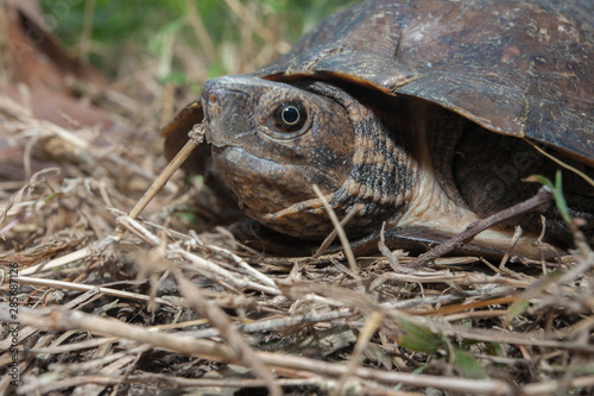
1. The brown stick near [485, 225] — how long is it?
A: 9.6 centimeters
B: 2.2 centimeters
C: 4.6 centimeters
C: 4.6 centimeters
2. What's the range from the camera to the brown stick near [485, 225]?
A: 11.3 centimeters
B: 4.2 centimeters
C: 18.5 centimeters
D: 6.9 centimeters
C: 18.5 centimeters
